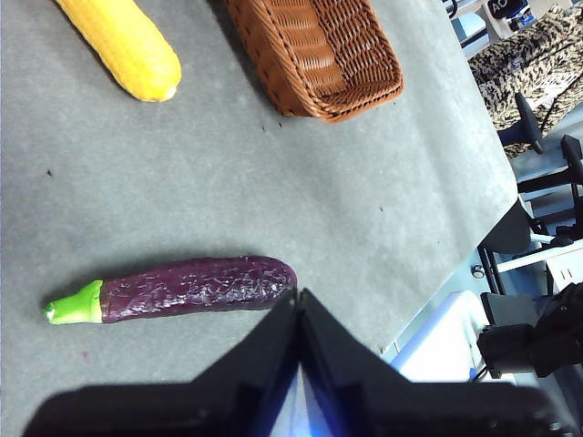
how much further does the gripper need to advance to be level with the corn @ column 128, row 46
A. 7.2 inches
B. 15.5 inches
A.
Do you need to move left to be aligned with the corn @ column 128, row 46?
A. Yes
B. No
A.
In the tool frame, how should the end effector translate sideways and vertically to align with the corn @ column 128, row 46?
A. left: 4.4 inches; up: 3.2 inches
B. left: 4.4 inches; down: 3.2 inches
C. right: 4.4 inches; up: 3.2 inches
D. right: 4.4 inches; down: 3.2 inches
A.
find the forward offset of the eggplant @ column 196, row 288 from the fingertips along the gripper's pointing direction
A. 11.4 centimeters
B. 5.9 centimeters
A.
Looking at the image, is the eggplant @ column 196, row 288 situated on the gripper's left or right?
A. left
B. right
A.
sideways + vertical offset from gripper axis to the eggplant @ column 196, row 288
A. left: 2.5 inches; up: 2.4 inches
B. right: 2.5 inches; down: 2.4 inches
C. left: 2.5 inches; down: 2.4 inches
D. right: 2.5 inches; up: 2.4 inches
C.
